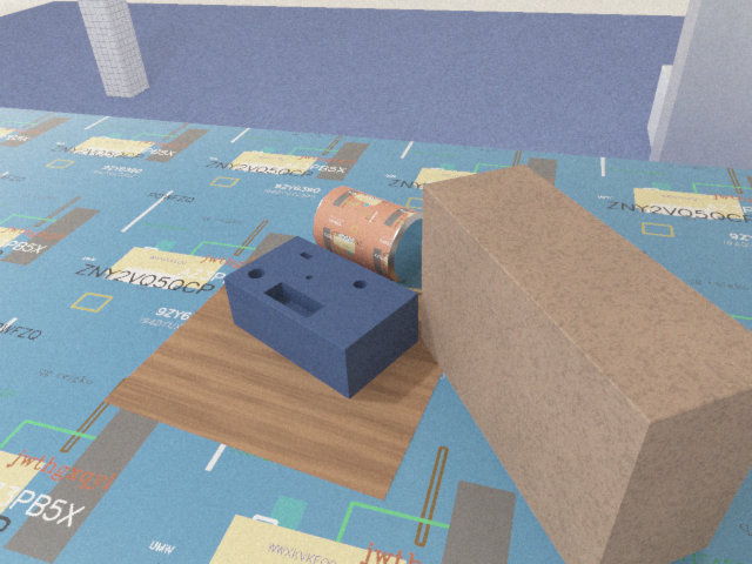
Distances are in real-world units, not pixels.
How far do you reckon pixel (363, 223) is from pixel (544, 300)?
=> 11 in
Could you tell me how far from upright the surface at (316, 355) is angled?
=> 0 degrees
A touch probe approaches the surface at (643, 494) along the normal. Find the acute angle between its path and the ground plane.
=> 0 degrees
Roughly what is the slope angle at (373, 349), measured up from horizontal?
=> 90 degrees
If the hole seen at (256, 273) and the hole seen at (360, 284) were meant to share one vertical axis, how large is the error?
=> 4 in
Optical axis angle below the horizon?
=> 36 degrees
